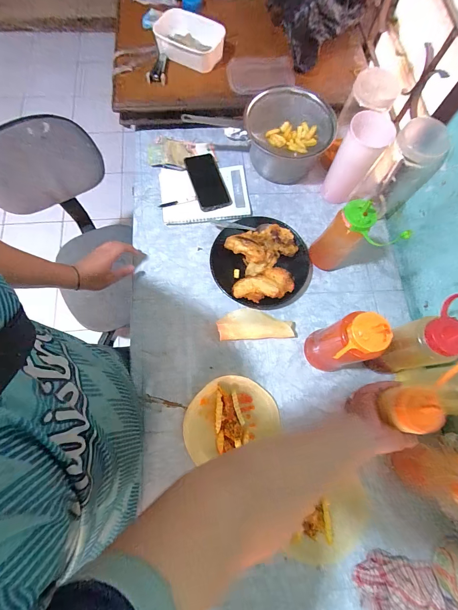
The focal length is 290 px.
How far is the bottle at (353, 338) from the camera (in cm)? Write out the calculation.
Edges: (304, 353), (390, 327)
True span ≈ 16.1 cm
Apparent span = √((390 − 304)² + (353 − 327)²) = 90 px
Distance from the camera = focal length × true span ÷ apparent span = 290 × 16.1 ÷ 90 = 51.9 cm
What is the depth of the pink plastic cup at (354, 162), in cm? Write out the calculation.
Edges: (380, 112), (339, 203)
True span ≈ 22.6 cm
Apparent span = √((380 − 339)² + (203 − 112)²) = 100 px
Distance from the camera = focal length × true span ÷ apparent span = 290 × 22.6 ÷ 100 = 65.5 cm
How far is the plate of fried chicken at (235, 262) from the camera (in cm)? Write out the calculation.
Edges: (209, 265), (312, 265)
True span ≈ 22.7 cm
Apparent span = 312 − 209 = 103 px
Distance from the camera = focal length × true span ÷ apparent span = 290 × 22.7 ÷ 103 = 63.9 cm
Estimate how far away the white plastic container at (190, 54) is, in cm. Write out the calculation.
Edges: (153, 25), (222, 54)
True span ≈ 19.2 cm
Apparent span = √((222 − 153)² + (54 − 25)²) = 75 px
Distance from the camera = focal length × true span ÷ apparent span = 290 × 19.2 ÷ 75 = 74.2 cm
